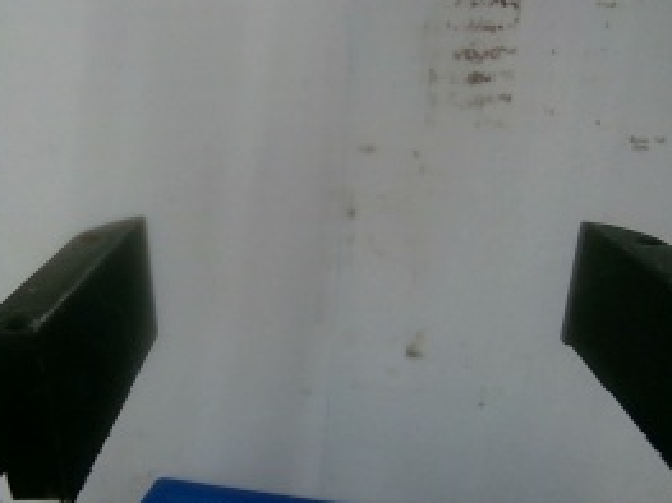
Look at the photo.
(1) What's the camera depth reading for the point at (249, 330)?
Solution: 11.0 in.
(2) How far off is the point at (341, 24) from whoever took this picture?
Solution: 10.2 in.
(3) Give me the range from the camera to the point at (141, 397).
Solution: 11.3 in.
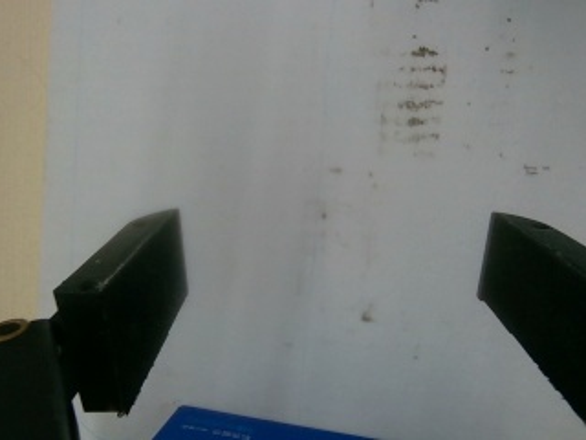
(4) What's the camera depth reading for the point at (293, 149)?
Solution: 10.7 in.
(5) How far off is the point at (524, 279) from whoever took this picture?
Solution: 3.5 in.
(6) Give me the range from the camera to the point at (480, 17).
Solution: 10.0 in.
